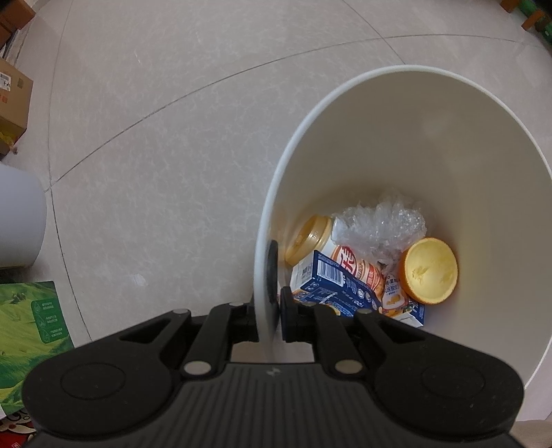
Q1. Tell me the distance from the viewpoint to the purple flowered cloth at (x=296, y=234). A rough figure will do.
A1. No purple flowered cloth visible.

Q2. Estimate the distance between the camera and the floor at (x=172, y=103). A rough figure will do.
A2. 40 centimeters.

